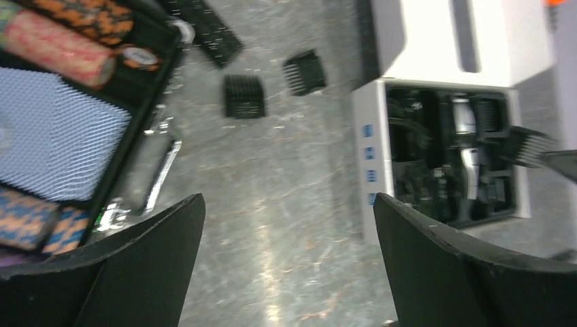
The distance from the camera to the spot at (x=67, y=229) is 239 mm.
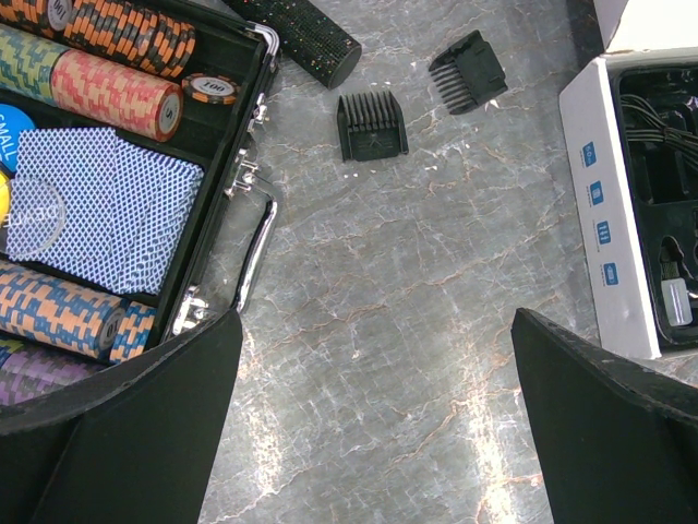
The distance from the camera to the spot at (x=605, y=298) is 331 mm.
